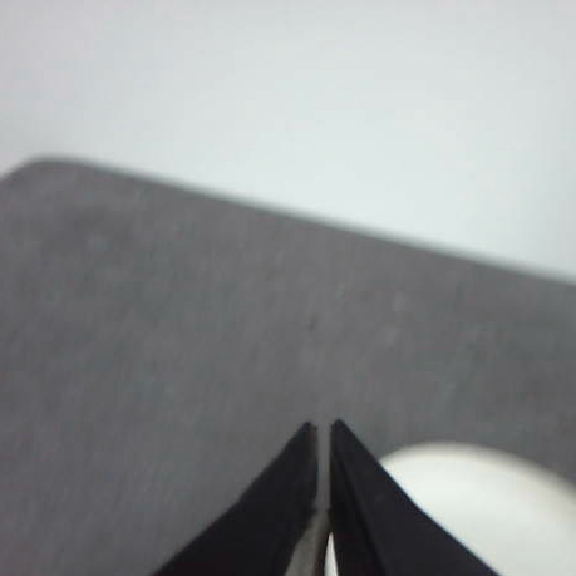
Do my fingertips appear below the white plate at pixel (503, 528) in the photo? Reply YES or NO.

NO

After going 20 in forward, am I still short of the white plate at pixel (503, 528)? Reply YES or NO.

NO

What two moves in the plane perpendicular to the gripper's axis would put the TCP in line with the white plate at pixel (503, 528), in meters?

right by 0.113 m / down by 0.191 m

